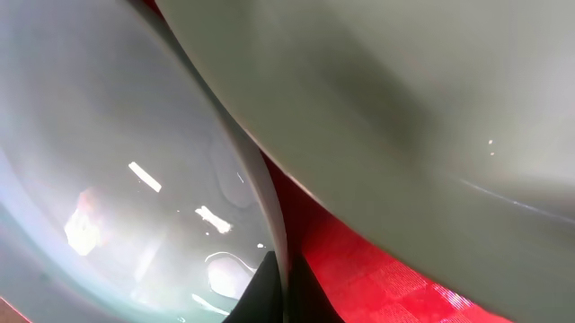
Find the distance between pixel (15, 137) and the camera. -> That's 12.6 centimeters.
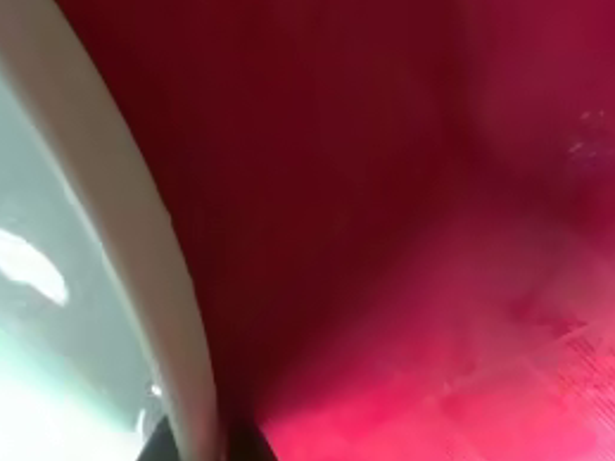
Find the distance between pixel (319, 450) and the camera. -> That's 9.6 centimeters.
